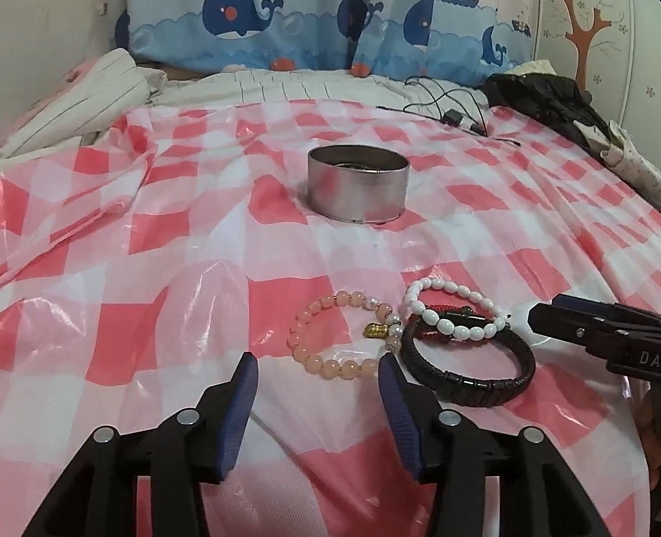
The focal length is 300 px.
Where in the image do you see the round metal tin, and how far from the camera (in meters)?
(358, 183), 0.237 meters

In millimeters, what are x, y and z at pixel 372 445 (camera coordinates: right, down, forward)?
(18, 72, 105)

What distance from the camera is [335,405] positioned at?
0.392ft

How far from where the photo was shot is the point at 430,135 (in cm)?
49.2

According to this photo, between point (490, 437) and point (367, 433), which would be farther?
point (367, 433)

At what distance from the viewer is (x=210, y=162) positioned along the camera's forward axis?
11.56 inches

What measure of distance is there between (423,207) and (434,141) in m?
0.242

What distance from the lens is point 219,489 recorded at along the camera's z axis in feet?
0.273

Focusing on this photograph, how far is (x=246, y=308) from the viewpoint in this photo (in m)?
0.155

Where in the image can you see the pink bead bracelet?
[342,335]

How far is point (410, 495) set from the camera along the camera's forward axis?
88 millimetres

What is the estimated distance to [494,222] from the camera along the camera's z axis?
0.850 feet

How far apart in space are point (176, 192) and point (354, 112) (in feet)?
1.436

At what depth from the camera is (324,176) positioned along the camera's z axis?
24.5 cm

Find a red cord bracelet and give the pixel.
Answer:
[434, 332]

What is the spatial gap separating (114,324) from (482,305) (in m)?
0.234

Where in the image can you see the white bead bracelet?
[456,311]

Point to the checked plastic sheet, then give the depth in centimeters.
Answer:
[124,260], 16.9 centimeters

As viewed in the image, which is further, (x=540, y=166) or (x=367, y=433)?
(x=540, y=166)

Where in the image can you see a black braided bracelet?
(473, 366)

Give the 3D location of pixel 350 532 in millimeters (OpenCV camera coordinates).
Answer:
(9, 96, 76)

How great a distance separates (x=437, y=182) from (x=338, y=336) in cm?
24.4

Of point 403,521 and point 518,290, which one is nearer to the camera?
point 403,521
